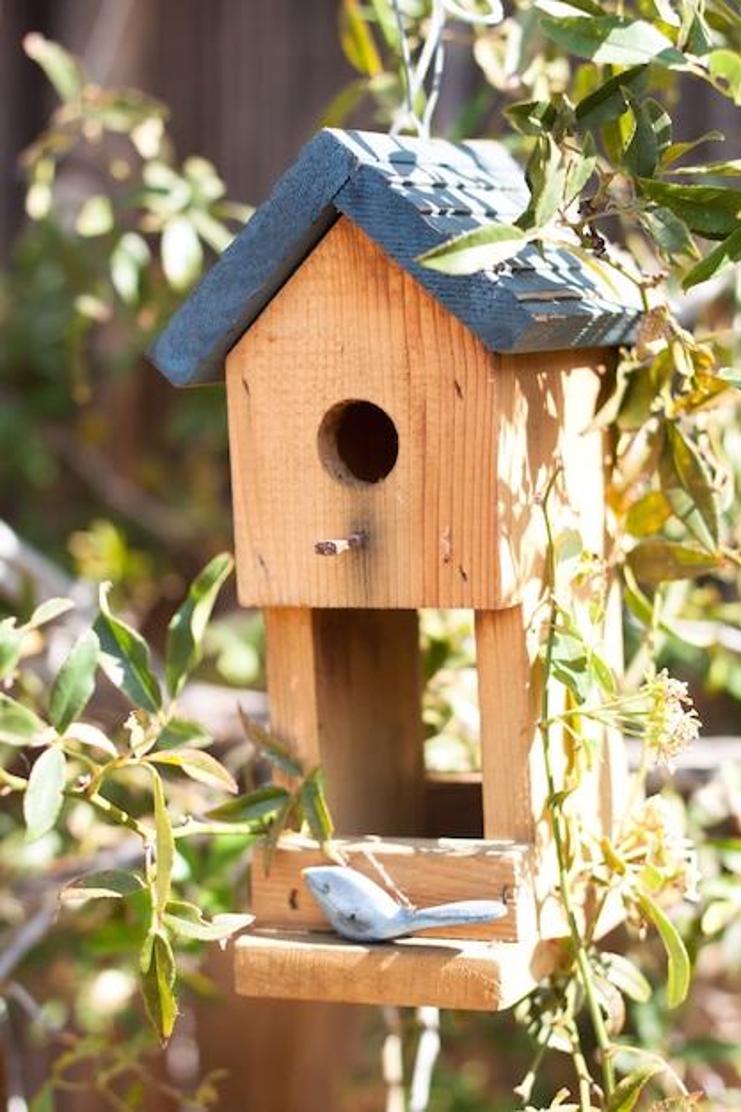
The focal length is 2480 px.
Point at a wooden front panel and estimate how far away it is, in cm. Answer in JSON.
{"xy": [427, 416], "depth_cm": 90.8}
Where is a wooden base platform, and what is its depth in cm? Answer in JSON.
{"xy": [388, 970], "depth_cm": 90.8}
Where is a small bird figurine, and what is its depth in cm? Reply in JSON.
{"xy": [382, 910], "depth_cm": 91.0}
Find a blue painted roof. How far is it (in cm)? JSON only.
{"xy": [402, 228], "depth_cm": 88.8}
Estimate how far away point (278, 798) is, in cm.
95.4
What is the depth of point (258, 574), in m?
0.949
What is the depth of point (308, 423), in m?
0.934
